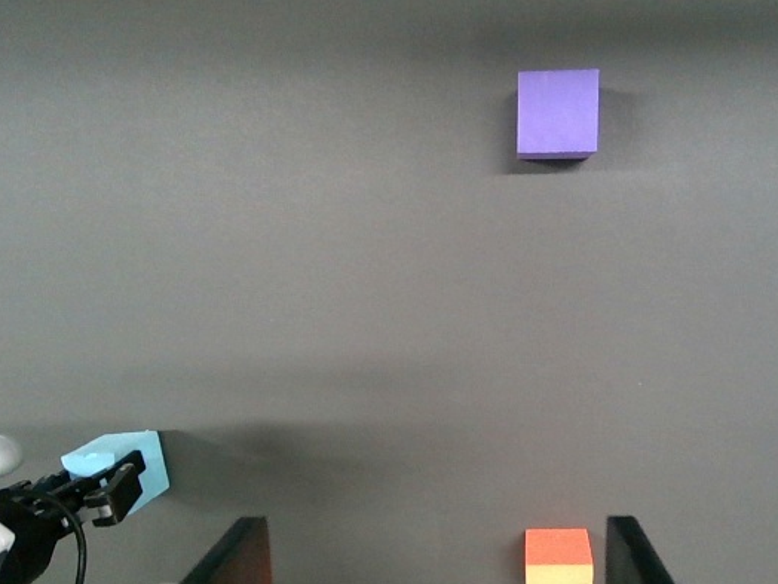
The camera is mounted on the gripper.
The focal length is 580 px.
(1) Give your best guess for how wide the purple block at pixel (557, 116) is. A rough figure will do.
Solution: 6 centimetres
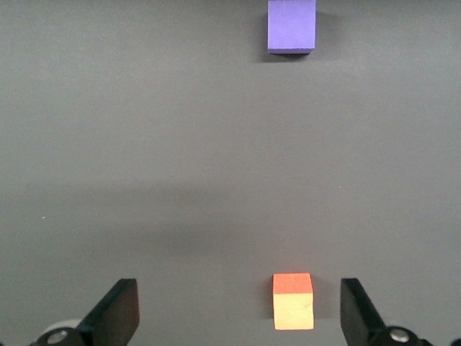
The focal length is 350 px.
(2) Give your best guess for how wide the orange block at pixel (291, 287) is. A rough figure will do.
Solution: 6 centimetres
